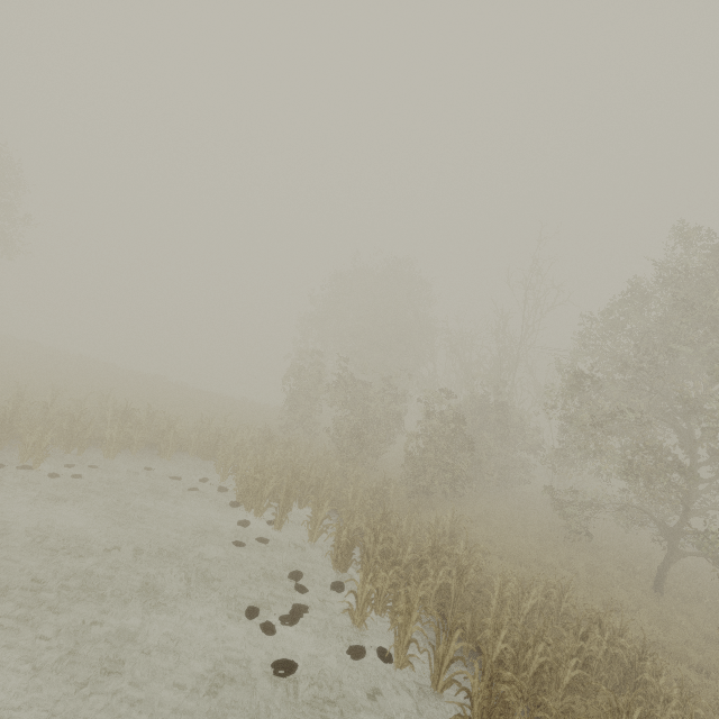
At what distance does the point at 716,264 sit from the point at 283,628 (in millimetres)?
17299

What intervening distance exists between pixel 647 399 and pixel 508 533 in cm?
850

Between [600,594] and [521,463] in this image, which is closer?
[600,594]

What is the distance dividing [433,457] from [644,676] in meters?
9.78

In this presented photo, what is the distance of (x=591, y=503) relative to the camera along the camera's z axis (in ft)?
58.0

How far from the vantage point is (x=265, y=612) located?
345 inches

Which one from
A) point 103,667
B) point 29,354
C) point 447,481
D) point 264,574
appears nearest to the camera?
point 103,667

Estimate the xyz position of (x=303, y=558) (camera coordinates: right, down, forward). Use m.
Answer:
(-1.74, 6.24, 11.26)

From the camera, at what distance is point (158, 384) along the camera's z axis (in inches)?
1064

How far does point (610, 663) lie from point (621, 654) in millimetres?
508

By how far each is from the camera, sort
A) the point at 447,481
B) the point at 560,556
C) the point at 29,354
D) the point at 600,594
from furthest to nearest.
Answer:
the point at 29,354, the point at 447,481, the point at 560,556, the point at 600,594

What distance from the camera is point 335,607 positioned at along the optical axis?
31.2 ft

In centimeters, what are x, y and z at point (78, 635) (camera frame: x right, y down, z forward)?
(-545, 534, 696)

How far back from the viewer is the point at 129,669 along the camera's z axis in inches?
260

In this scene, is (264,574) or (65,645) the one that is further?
(264,574)

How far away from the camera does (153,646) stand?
23.5ft

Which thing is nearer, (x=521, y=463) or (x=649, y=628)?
(x=649, y=628)

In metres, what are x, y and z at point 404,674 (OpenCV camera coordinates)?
(1.00, 6.96, 7.94)

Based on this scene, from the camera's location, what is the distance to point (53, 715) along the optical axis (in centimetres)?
560

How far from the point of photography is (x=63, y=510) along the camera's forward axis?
10.4 metres

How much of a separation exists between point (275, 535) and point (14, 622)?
6583 millimetres

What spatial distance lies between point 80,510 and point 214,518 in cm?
379
